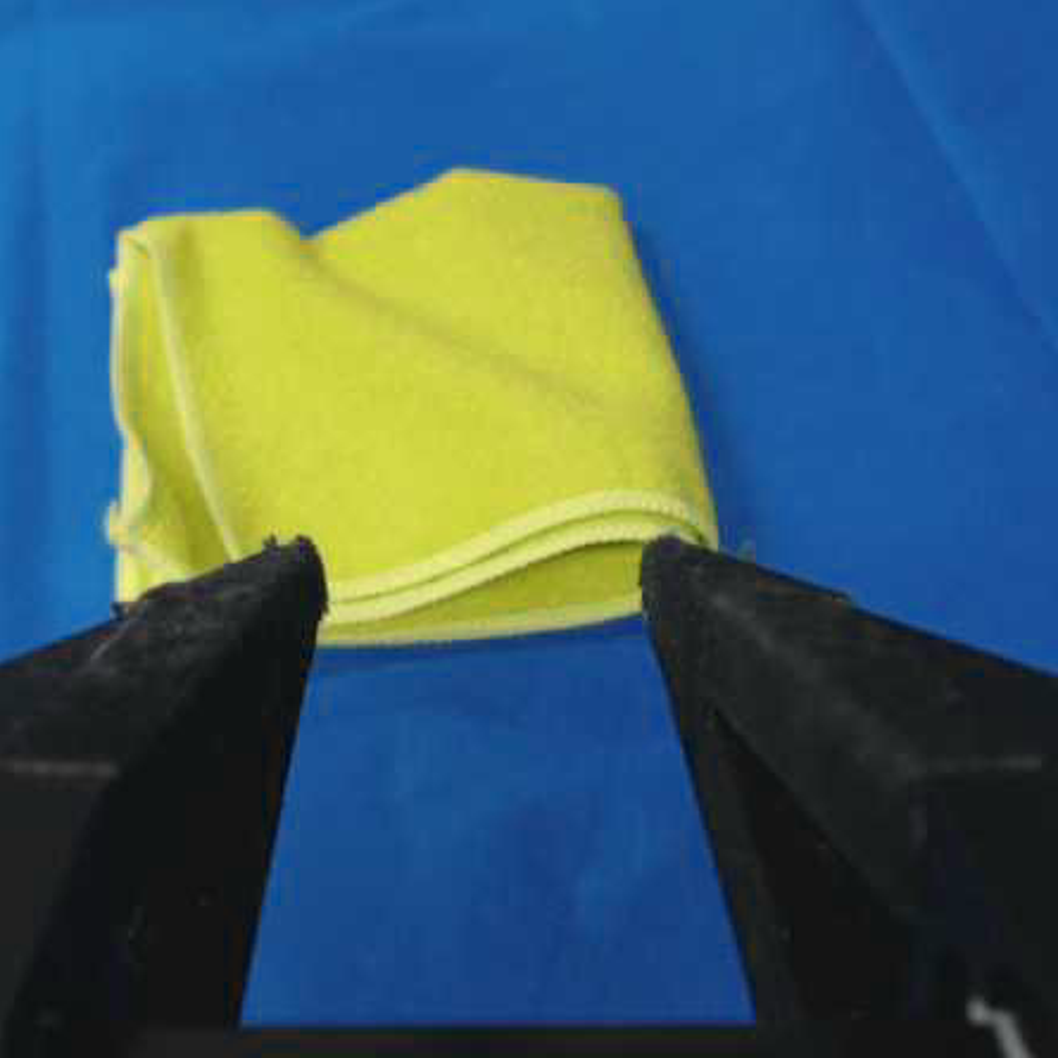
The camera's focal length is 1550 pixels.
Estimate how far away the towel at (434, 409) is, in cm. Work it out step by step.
True span ≈ 14.3 cm
Edges: (122, 459), (676, 372)
Span in pixels = sqrt((676 - 122)^2 + (459 - 372)^2) = 561 px
Distance from the camera = focal length * true span / span in pixels = 1550 * 14.3 / 561 = 39.5 cm
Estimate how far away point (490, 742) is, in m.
0.35
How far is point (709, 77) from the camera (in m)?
0.49
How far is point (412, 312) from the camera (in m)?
0.42
